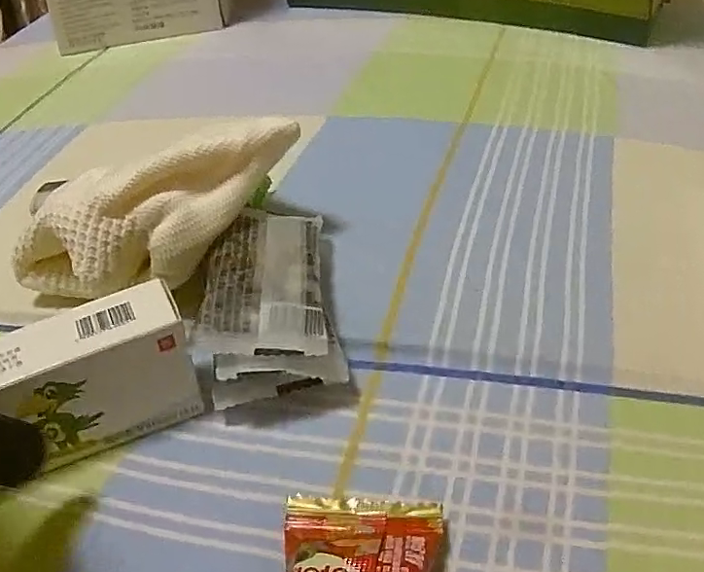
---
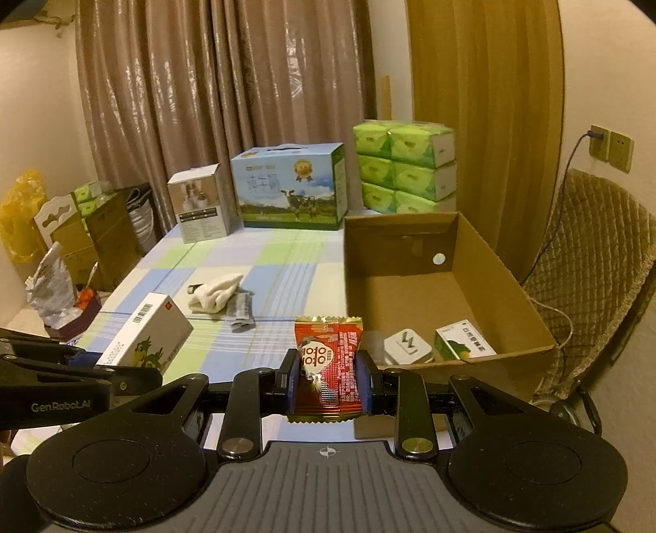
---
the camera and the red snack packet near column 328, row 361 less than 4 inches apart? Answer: Nope.
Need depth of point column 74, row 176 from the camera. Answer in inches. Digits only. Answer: 58.1
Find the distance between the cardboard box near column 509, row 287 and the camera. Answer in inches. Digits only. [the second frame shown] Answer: 13.8
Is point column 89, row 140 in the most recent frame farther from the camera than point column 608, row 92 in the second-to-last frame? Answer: Yep.
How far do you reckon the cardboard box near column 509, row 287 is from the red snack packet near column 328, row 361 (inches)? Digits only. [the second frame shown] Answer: 12.5
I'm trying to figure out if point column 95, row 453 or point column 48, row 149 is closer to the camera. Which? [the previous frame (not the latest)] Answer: point column 95, row 453
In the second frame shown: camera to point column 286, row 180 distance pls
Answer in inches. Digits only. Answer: 28.8
